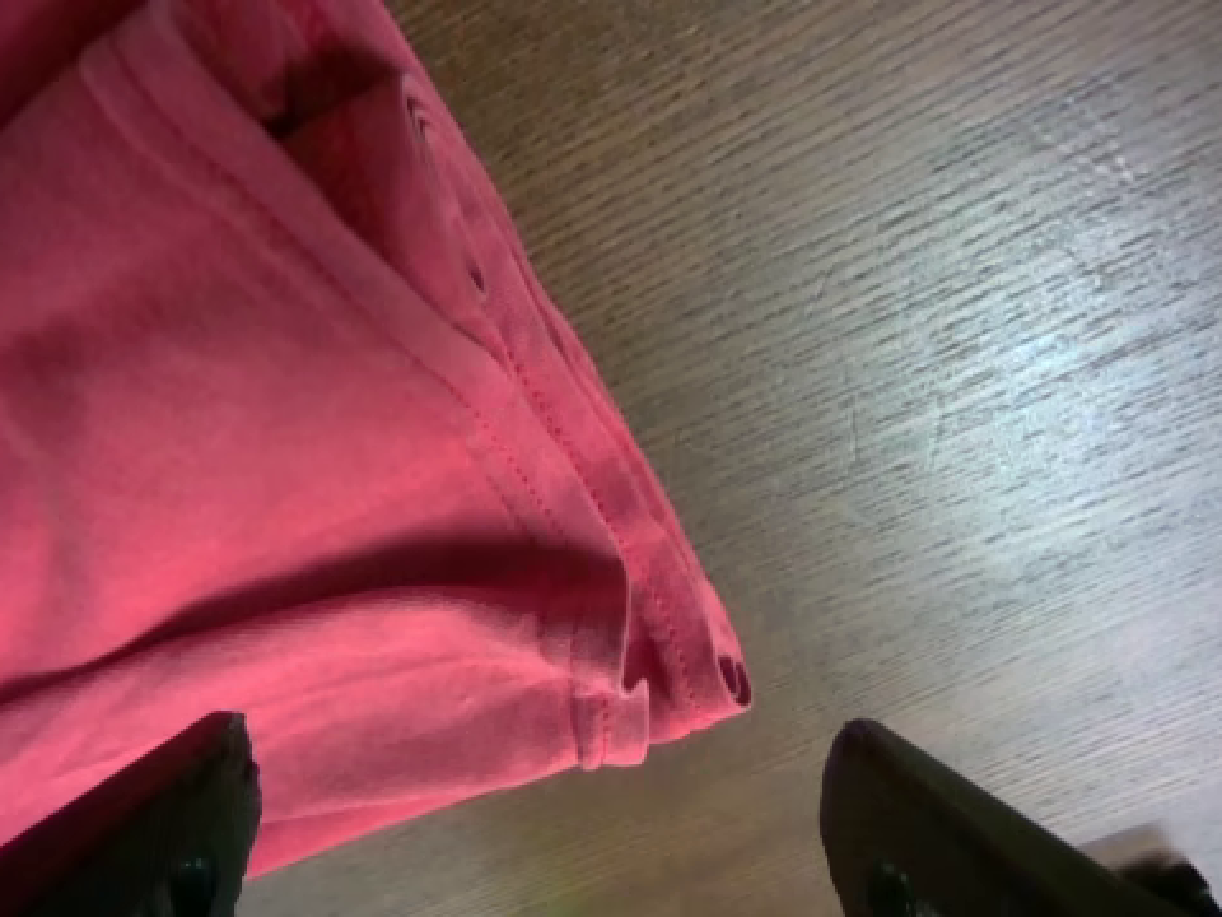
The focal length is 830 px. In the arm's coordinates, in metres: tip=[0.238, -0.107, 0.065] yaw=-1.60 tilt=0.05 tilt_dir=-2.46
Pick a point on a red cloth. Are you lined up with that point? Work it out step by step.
Red cloth: at (187, 459)
Spot straight below the gripper: (529, 471)
Gap right in the image ~ -0.065 m
Gap up in the image ~ 0.002 m
Image right, in the arm's axes = (cos(yaw), sin(yaw)) = (cos(-1.60), sin(-1.60)) = (-0.029, -1.000)
Image up, in the arm's axes = (-sin(yaw), cos(yaw)) = (1.000, -0.029)
Move = gap right * image right + gap up * image up = -0.065 * (-0.029, -1.000) + 0.002 * (1.000, -0.029) = (0.004, 0.065) m
New position = tip + move = (0.238, -0.107) + (0.004, 0.065) = (0.242, -0.042) m
Length of the move = sqrt(0.004**2 + 0.065**2) = 0.065 m
Lined up (within 0.02 m)? 0.065 >= 0.02, so no
